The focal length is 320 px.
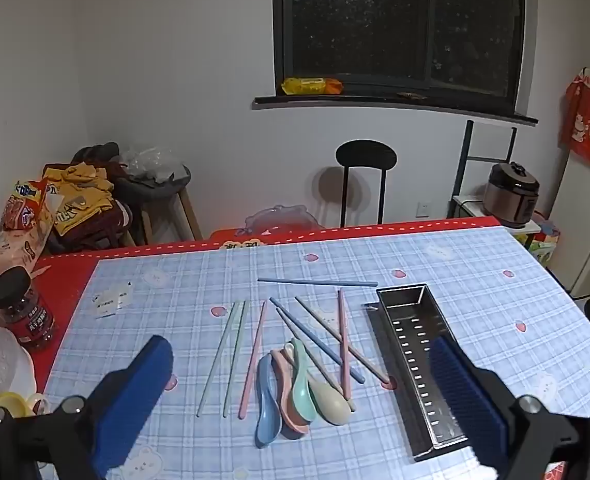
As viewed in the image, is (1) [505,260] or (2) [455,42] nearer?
(1) [505,260]

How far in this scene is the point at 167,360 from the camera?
0.106 metres

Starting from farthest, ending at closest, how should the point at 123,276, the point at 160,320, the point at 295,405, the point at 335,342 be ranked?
the point at 123,276 > the point at 160,320 > the point at 335,342 > the point at 295,405

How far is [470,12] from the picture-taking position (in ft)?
3.830

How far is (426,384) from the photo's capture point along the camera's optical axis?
40.5 centimetres

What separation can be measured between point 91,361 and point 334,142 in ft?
4.125

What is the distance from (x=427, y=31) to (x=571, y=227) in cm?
144.0

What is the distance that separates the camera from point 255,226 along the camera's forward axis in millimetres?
1419

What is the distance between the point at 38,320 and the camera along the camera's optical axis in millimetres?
421

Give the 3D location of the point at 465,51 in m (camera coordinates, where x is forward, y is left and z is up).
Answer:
(1.307, -0.902, 1.018)

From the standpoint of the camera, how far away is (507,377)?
0.391m

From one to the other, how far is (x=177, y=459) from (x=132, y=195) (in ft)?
3.070

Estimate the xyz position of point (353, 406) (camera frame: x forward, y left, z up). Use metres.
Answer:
(0.385, -0.079, -0.225)

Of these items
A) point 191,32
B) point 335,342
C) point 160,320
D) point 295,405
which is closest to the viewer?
point 295,405

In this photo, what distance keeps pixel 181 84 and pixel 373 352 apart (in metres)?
1.214

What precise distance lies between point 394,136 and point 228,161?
30.36 inches

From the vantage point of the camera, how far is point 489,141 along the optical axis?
1453 mm

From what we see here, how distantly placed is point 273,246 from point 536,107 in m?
1.806

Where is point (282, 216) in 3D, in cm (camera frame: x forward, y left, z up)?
(147.8, 6.0, 10.8)

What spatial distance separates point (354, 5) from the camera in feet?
3.731

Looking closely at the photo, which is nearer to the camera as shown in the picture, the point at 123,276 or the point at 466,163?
the point at 123,276

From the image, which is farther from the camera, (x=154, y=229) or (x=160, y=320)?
(x=154, y=229)

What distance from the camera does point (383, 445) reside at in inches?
13.17
